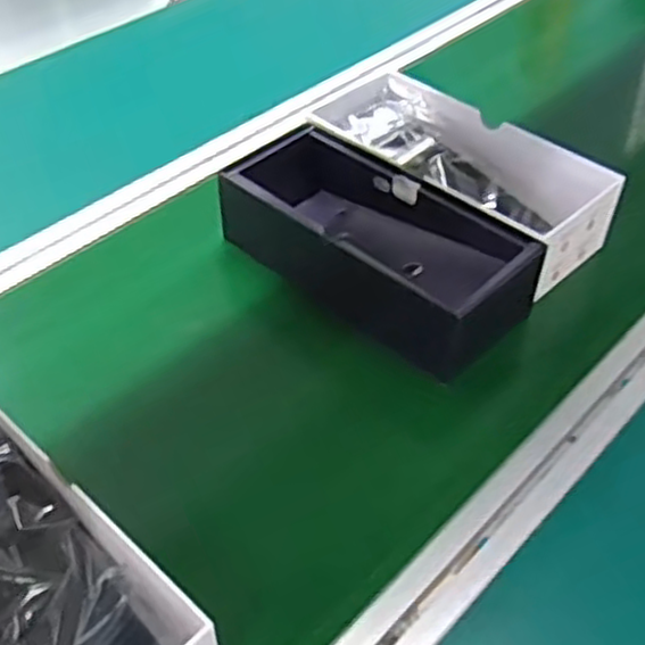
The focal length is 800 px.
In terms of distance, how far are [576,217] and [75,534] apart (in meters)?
0.45

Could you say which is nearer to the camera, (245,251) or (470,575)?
(470,575)

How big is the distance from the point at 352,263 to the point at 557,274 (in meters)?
0.19

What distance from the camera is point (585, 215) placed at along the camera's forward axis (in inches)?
25.85

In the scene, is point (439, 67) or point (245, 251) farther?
point (439, 67)

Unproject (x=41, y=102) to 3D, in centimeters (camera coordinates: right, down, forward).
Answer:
(-43.9, -34.1, 125.6)

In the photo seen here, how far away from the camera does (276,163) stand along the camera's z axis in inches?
29.43

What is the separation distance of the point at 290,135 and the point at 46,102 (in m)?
0.69

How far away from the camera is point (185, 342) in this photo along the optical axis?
0.65 metres

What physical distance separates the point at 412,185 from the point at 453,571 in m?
0.32

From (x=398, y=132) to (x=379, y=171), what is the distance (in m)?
0.08

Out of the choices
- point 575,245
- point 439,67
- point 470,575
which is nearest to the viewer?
point 470,575

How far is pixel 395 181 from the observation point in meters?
0.68

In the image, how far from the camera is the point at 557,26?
4.172ft

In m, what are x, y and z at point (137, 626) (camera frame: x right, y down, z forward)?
(-0.100, 0.164, 0.425)

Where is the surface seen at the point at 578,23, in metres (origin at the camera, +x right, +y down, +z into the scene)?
(0.388, -0.454, 1.249)

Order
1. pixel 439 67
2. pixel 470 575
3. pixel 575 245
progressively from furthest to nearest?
pixel 439 67
pixel 575 245
pixel 470 575

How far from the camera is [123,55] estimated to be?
1.29 m

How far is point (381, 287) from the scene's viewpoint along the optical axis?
0.59 meters

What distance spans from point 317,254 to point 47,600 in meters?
0.32

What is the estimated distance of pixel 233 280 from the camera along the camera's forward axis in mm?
740

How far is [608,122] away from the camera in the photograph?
135.8 centimetres
